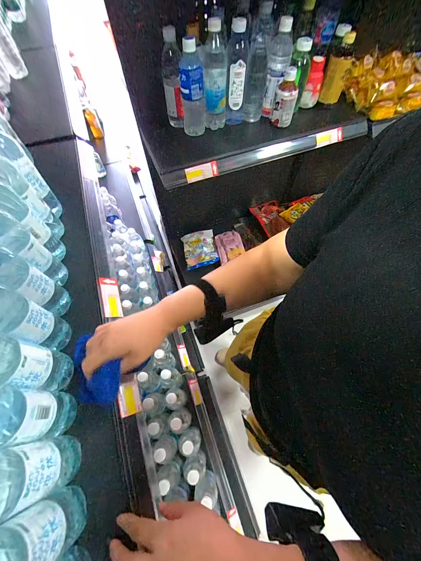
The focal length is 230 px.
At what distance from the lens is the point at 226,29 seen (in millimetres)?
552

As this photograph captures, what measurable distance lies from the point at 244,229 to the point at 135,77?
749mm

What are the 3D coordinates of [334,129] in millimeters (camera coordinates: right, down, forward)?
(364, -446, 682)

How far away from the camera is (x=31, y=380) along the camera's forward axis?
31.3 cm

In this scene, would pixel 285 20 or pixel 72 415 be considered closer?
pixel 72 415

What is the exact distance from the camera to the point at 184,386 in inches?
34.70

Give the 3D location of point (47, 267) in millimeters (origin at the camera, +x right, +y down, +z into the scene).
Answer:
(-300, -24, 426)

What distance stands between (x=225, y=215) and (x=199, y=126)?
1.778 ft

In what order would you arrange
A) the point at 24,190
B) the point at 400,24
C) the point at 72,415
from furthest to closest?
the point at 400,24 → the point at 24,190 → the point at 72,415

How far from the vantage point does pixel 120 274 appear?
0.882 meters

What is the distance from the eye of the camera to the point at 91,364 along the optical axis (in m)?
0.329

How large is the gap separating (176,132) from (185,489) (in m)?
1.093

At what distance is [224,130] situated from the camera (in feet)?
2.357

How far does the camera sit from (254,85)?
0.654 m

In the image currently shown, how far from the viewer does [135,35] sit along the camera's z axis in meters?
0.554

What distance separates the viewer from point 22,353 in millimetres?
298

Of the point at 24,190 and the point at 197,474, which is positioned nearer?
the point at 24,190

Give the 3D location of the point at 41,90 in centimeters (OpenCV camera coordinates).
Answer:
(-70.1, -79.0, 96.2)

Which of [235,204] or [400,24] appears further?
[235,204]

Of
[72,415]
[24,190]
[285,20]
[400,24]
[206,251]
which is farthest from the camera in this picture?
[206,251]

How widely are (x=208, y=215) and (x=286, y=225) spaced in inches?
16.03

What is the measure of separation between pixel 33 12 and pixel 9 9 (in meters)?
0.404

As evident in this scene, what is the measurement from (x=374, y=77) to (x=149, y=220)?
1.375 meters
